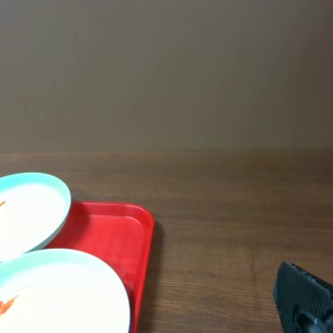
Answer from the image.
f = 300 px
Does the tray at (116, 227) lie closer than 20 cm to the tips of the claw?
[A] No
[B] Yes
[A]
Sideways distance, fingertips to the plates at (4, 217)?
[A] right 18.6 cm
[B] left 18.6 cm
[B]
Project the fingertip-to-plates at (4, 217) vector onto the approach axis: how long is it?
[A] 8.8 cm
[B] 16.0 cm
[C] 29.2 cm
[C]
